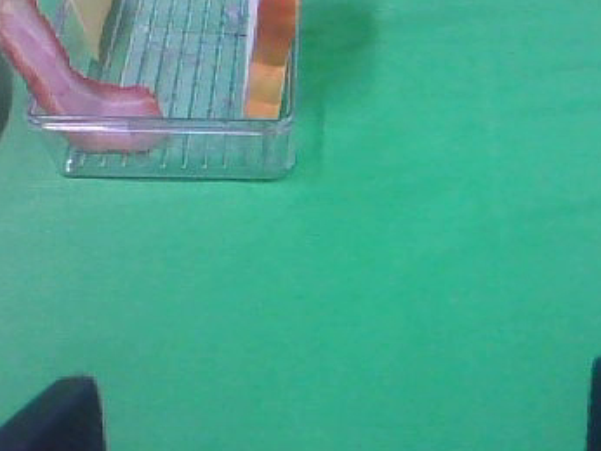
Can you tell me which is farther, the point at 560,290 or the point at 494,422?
the point at 560,290

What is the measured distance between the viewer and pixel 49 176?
46.9 cm

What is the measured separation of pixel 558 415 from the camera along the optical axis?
385 millimetres

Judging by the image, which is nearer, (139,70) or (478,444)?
(478,444)

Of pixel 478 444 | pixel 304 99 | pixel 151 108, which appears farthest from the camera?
pixel 304 99

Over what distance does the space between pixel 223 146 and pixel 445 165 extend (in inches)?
4.80

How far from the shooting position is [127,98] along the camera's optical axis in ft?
1.529

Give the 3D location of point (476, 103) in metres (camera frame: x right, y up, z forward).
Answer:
(0.104, 0.072, 0.505)

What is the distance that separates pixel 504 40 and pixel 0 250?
1.052 ft

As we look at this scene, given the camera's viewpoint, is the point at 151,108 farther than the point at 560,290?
Yes

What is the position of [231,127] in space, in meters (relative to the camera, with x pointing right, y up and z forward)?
(-0.035, 0.050, 0.444)

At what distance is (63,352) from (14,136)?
5.65 inches

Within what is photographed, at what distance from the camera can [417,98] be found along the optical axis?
19.96 inches

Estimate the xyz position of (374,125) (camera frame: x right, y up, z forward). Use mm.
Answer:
(42, 57, 492)

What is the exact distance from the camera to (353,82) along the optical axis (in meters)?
0.515

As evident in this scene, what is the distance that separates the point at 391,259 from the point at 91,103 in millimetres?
177

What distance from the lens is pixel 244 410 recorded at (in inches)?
15.22

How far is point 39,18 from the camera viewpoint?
0.440 metres

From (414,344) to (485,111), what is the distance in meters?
0.163

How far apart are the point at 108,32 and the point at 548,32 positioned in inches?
10.83

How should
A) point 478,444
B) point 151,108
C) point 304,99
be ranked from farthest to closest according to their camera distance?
point 304,99
point 151,108
point 478,444

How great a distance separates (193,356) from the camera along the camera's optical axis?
40.3 centimetres

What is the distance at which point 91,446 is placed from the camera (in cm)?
11.4
